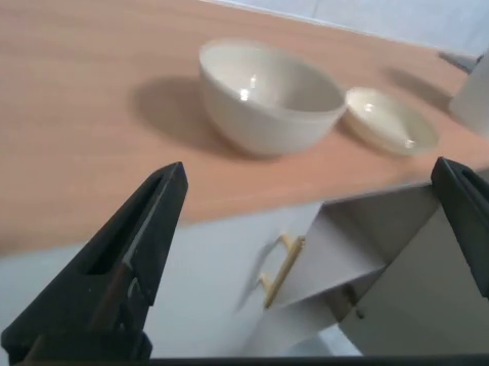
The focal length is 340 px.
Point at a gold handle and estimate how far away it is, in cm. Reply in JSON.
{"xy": [270, 285], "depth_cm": 43.9}
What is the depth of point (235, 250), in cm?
35.5
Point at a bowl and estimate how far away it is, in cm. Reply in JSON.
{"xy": [272, 98], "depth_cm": 36.7}
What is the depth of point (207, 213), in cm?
25.8
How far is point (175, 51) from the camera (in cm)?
41.5
